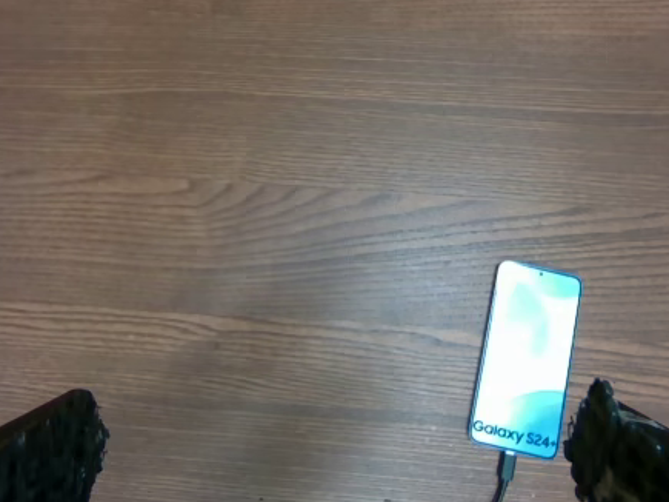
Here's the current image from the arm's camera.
The scene depth at the point at (22, 177) is 469 millimeters.
Measured from the camera, the point at (34, 79) is 486 millimeters away.
Along the camera's viewing axis, the point at (572, 374) is 433 millimeters out.
From the viewpoint of this photo, the point at (394, 224) is 457 millimeters away.
Of the two, the point at (652, 401) and the point at (585, 456), the one nearest the camera is the point at (585, 456).
The Euclidean distance from the point at (34, 79) to the point at (585, 456) measures 558 millimeters.
